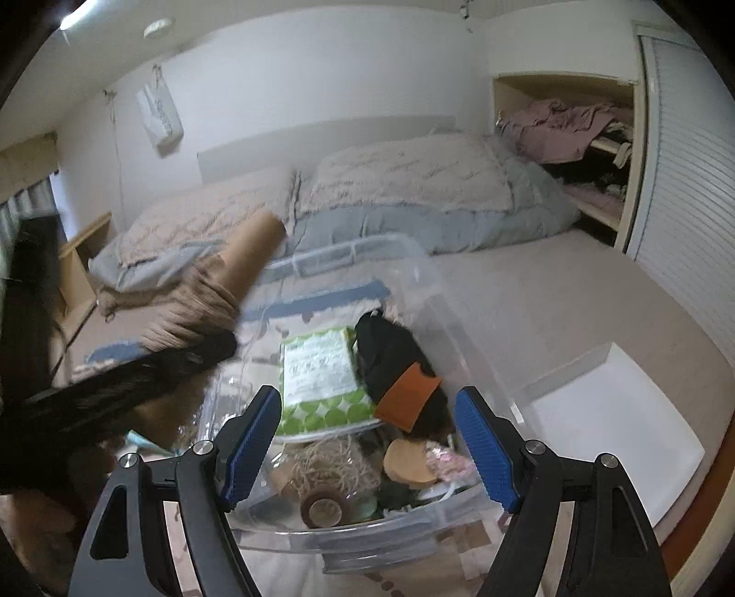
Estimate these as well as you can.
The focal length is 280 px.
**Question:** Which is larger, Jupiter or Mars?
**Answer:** Jupiter is much larger than Mars.

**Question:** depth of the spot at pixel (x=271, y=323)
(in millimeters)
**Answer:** 574 mm

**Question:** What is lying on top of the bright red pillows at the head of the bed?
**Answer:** The pillows are pale beige, not red.

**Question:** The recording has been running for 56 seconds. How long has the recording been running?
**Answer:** It has been running for 56 seconds.

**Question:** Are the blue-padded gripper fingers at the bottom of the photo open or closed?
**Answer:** The gripper is open.

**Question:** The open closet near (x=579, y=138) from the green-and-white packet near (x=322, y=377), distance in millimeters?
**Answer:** 1120 mm

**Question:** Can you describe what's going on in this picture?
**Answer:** In a bedroom, a gripper reaches toward a plastic container of assorted items on a bed, while a brown roll is held up on the left.

